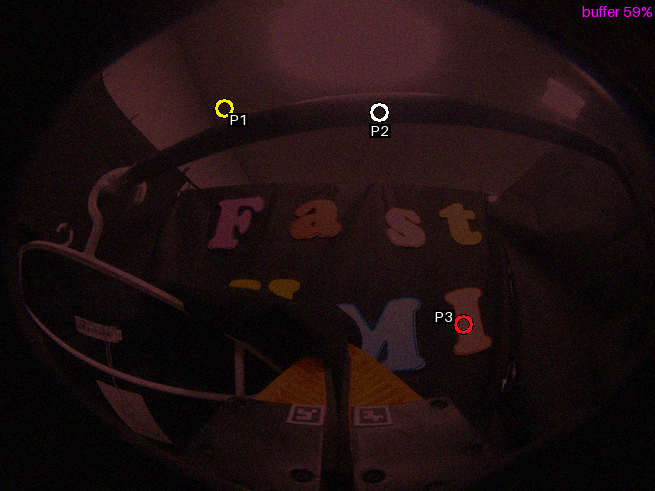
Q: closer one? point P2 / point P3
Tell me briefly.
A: I'd say point P2.
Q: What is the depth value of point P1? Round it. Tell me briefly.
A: The camera is 180 cm from point P1.
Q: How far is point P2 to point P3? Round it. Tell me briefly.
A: That's roughly 79 cm.
